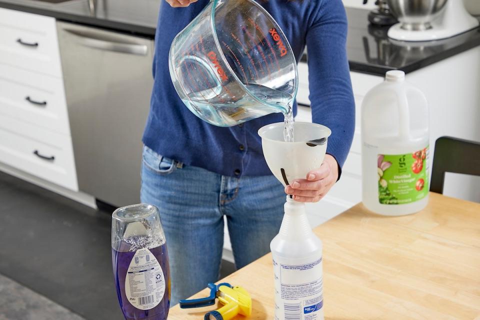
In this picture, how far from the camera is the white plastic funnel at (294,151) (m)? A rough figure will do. 1.81
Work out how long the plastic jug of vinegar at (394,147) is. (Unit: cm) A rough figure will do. 35
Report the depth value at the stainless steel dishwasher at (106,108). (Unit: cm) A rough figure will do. 416
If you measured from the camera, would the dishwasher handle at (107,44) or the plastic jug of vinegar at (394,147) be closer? plastic jug of vinegar
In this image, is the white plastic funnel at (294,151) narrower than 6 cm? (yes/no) No
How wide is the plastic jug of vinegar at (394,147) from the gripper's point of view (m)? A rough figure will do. 0.16
